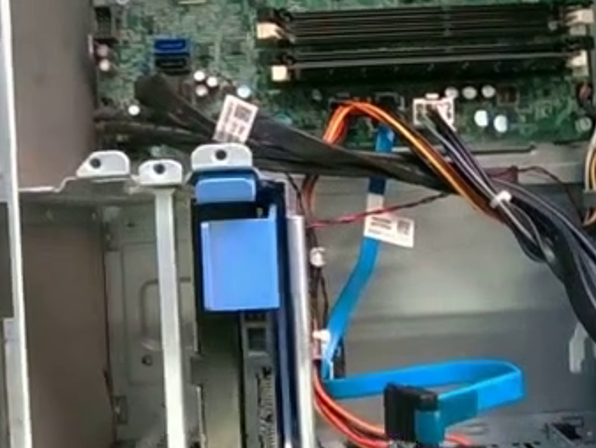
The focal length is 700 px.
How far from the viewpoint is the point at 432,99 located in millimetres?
319

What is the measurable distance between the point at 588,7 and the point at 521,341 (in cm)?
17.0

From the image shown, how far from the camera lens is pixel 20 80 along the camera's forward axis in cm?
26.2

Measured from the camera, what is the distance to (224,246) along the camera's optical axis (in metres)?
0.204

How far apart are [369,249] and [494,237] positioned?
0.095m

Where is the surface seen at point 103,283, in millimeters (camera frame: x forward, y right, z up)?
(352, -96, -29)

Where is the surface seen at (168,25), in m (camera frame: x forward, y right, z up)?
(0.344, -0.063, 0.097)

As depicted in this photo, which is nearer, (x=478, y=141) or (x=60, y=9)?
(x=60, y=9)

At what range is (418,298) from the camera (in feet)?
1.182

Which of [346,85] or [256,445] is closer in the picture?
[256,445]

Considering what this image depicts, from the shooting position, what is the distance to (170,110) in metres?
0.291

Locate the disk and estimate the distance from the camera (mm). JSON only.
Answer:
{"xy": [258, 420], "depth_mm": 209}

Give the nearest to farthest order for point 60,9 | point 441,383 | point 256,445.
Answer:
1. point 256,445
2. point 441,383
3. point 60,9

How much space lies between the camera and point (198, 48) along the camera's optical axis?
0.343 m

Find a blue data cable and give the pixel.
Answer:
(448,394)

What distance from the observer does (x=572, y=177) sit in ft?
1.131

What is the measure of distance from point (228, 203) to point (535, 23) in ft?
0.677

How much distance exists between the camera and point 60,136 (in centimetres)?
29.8

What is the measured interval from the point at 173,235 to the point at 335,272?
14.1 centimetres
